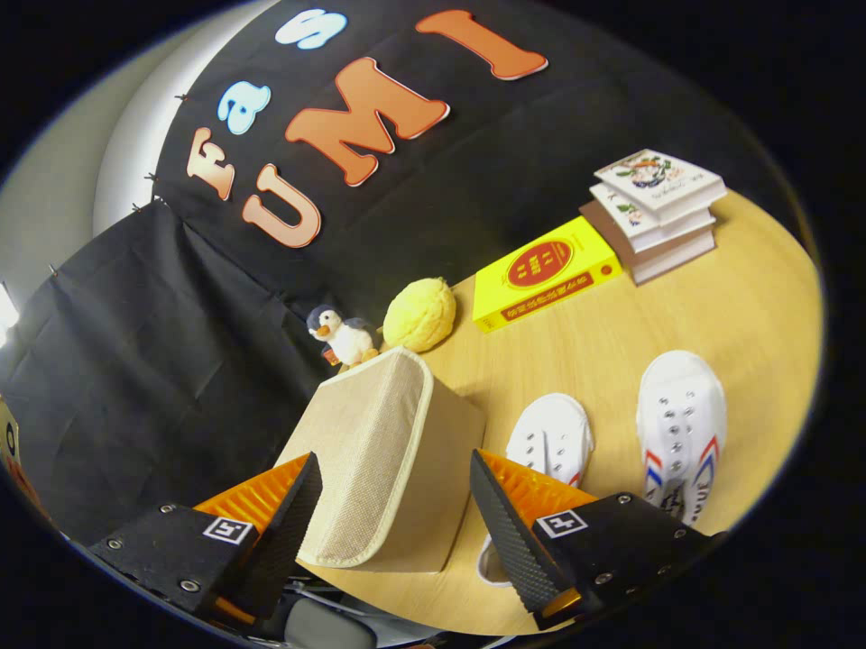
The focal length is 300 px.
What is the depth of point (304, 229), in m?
0.846
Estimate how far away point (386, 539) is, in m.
0.188
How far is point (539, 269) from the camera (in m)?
0.445
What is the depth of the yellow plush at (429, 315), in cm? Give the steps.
Actual span ≈ 12.9 cm
Opposite edges: (389, 307), (453, 320)
Apparent span = sqrt((453 - 389)^2 + (320 - 307)^2) = 65 px
Depth = focal length * actual span / apparent span = 300 * 12.9 / 65 = 59.5 cm
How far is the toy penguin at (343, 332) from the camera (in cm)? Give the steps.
Actual span ≈ 12.0 cm
Opposite edges: (327, 343), (364, 320)
Apparent span = sqrt((364 - 327)^2 + (343 - 320)^2) = 44 px
Depth = focal length * actual span / apparent span = 300 * 12.0 / 44 = 81.8 cm
